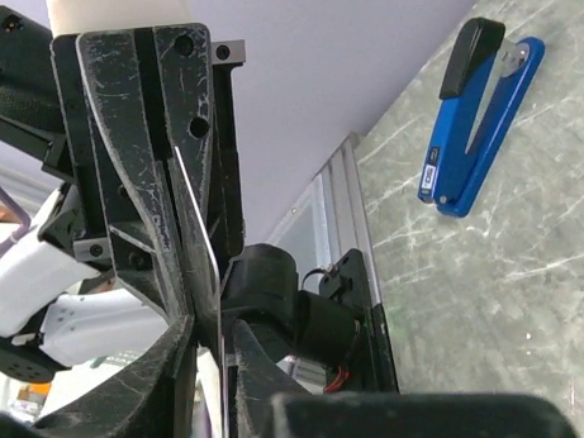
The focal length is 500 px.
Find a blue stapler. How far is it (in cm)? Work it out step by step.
Position in the image: (489, 71)
Opposite edges: (426, 201), (504, 38)
Size in the image = √((504 − 426)² + (201 − 38)²) = 181 px
Actual size ≈ 13.9 cm
Distance = focal length × actual size / size in the image = 500 × 13.9 / 181 = 38.4 cm
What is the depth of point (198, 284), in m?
0.158
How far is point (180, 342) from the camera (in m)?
0.127
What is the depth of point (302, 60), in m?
0.574
